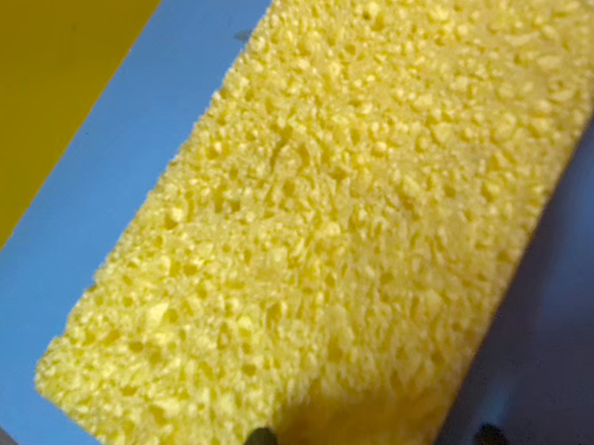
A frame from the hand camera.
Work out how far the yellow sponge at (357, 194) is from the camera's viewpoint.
0.106 meters
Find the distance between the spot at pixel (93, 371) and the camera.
0.117 meters
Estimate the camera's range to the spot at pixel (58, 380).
0.119 meters
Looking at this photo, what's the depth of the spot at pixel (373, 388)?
0.096 meters
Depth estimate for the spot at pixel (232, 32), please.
0.148 meters
